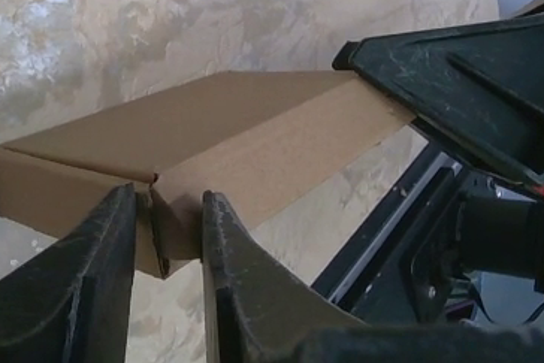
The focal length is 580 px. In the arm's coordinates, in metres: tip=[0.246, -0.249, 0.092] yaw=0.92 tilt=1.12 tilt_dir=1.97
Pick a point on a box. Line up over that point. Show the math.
Box: at (220, 138)
Spot straight below the gripper: (167, 200)
Offset right in the image ≈ 0.025 m
Offset up in the image ≈ 0.015 m
Image right, in the arm's axes = (cos(yaw), sin(yaw)) = (cos(0.92), sin(0.92)) = (0.606, 0.796)
Image up, in the arm's axes = (-sin(yaw), cos(yaw)) = (-0.796, 0.606)
Move = offset right × image right + offset up × image up = 0.025 × (0.606, 0.796) + 0.015 × (-0.796, 0.606) = (0.003, 0.029) m
Target = tip + move = (0.246, -0.249) + (0.003, 0.029) = (0.249, -0.220) m
Length of the move = √(0.003² + 0.029²) = 0.029 m
Lined up to begin with (within 0.02 m)? 0.029 ≥ 0.02, so no
